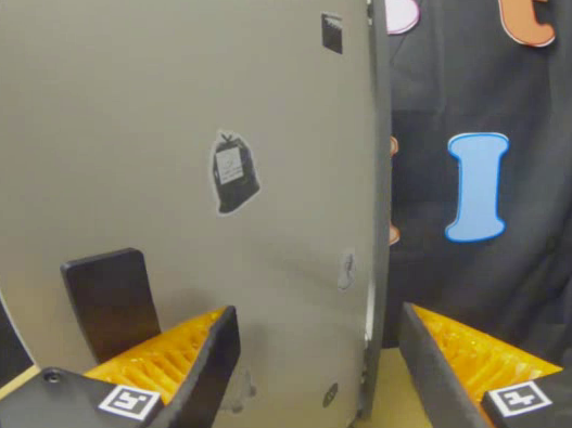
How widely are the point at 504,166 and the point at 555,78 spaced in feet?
0.912

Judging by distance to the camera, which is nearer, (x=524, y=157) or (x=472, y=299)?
(x=524, y=157)

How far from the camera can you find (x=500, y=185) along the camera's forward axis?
0.696 m

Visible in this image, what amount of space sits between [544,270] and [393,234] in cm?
42.6

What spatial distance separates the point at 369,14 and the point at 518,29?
551mm

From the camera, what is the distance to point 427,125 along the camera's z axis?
699mm

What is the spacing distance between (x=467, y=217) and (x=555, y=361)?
66.5 cm

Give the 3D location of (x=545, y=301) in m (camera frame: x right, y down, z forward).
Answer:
(0.679, 0.301, 0.747)

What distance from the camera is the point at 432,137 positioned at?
70.4 cm

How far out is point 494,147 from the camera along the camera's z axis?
67.5 centimetres

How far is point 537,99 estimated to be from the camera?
611 millimetres

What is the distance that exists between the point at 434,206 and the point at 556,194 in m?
0.307

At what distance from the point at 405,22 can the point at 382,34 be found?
44.5 centimetres

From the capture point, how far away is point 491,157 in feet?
2.242

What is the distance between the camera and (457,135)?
689mm

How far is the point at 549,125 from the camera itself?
620 mm

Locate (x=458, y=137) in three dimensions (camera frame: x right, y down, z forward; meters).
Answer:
(0.373, -0.186, 0.689)

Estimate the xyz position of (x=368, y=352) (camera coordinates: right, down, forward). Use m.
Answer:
(0.100, 0.210, 0.422)

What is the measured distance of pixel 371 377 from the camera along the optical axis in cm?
44.0
